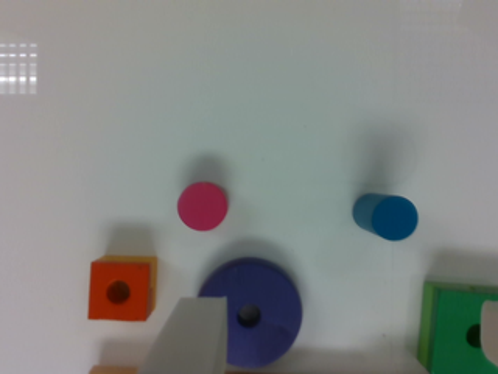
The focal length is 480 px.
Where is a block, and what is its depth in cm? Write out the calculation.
Pixel: (123, 281)
Endpoints: (122, 256), (122, 320)
Apparent span = 320 - 256 = 64 px
Actual span: about 4.5 cm
Depth = focal length * actual span / apparent span = 480 * 4.5 / 64 = 33.8 cm
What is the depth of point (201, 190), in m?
0.335
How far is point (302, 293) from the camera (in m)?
0.362
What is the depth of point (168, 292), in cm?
36.2
